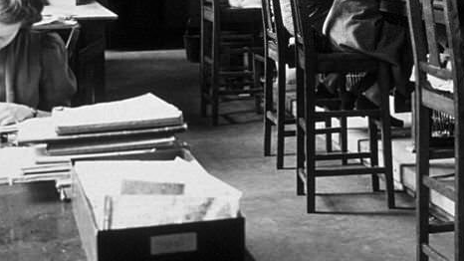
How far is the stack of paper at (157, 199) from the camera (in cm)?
160.0
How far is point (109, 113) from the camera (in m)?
2.305
